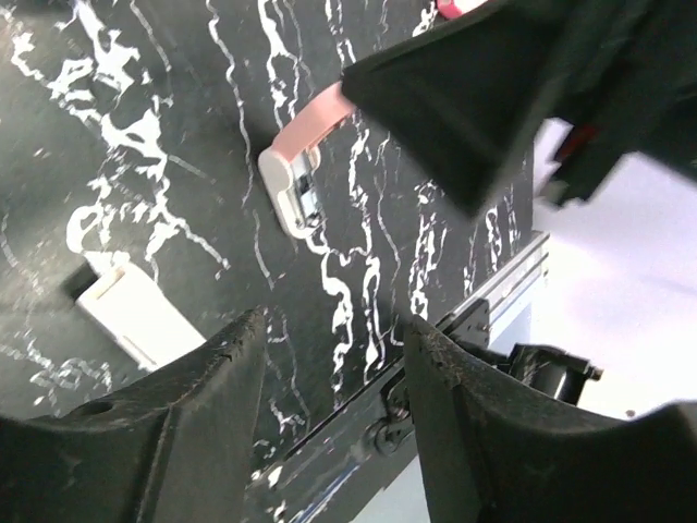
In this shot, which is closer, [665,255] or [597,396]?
[597,396]

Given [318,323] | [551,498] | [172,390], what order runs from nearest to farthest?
[551,498] < [172,390] < [318,323]

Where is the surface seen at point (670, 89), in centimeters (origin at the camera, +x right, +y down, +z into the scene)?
(8.3, -4.4, 12.2)

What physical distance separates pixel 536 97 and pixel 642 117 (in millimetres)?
30

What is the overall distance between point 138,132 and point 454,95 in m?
0.15

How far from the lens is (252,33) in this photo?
262mm

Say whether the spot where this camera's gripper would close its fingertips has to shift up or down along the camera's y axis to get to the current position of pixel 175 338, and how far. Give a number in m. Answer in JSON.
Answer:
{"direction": "down", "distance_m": 0.020}

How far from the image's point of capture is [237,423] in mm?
107

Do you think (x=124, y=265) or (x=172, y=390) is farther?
(x=124, y=265)

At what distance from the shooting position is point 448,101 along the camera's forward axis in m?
0.15

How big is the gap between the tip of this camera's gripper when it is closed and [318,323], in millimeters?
201

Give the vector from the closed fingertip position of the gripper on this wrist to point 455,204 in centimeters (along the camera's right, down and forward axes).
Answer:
(4.1, -3.8, 1.1)

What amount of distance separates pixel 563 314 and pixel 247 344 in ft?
2.25

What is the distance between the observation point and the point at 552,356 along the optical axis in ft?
1.35

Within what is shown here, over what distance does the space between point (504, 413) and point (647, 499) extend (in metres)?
0.03

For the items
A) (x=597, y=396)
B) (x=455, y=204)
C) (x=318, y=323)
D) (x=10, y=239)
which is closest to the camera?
(x=455, y=204)

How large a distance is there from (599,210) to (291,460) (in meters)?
0.50

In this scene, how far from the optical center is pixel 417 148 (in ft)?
0.55

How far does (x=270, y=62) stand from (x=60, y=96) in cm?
11.9

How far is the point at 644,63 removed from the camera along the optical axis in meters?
0.12

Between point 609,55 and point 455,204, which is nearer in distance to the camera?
point 609,55

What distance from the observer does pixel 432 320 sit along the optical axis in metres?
0.48

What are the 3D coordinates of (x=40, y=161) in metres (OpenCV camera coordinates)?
(-0.130, -0.042, 0.196)

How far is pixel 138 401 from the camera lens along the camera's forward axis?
0.249ft

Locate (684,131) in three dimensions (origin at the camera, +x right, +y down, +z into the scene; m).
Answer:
(0.094, -0.037, 0.133)

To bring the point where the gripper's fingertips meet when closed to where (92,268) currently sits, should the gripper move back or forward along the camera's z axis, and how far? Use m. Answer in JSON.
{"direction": "forward", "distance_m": 0.070}

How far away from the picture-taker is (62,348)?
21.5 cm
